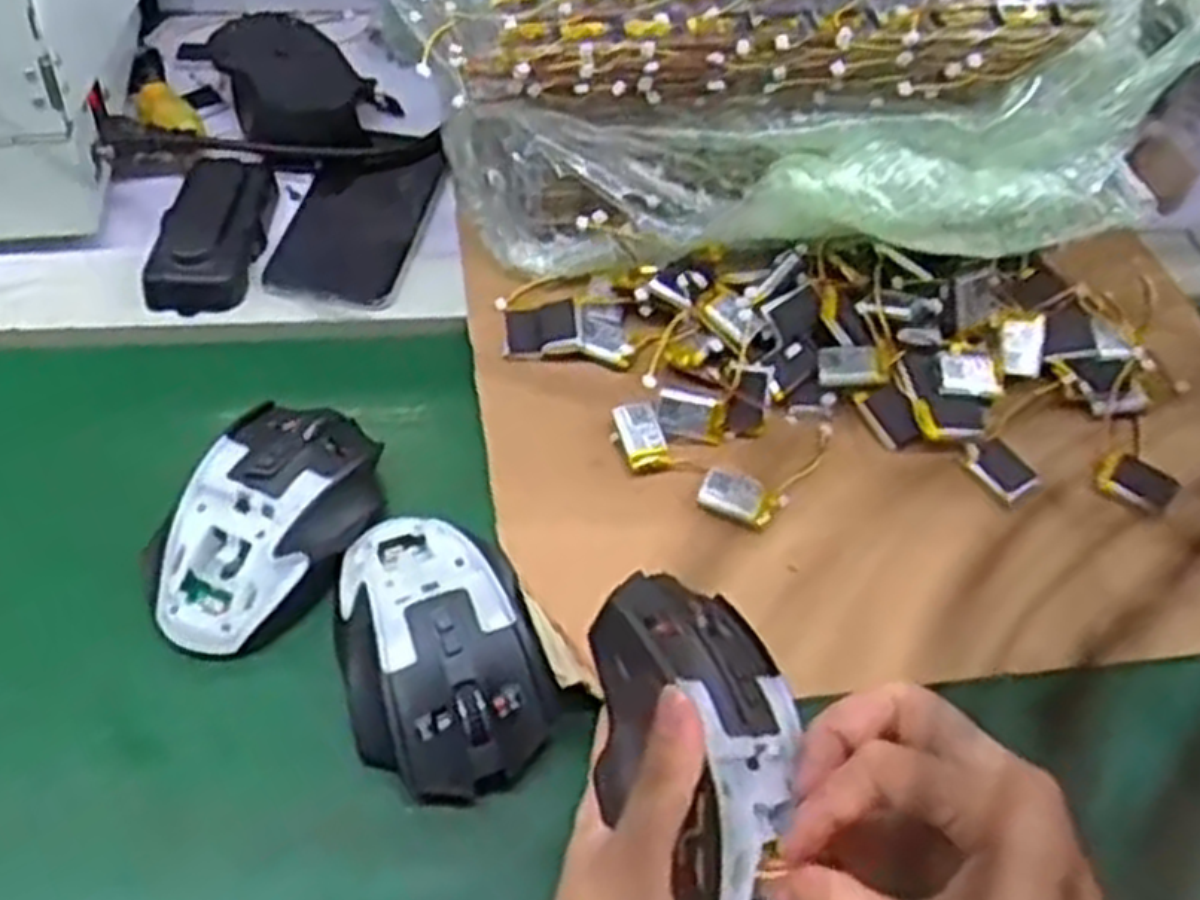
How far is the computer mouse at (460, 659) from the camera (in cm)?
44.9
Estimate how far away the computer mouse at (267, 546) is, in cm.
48.5
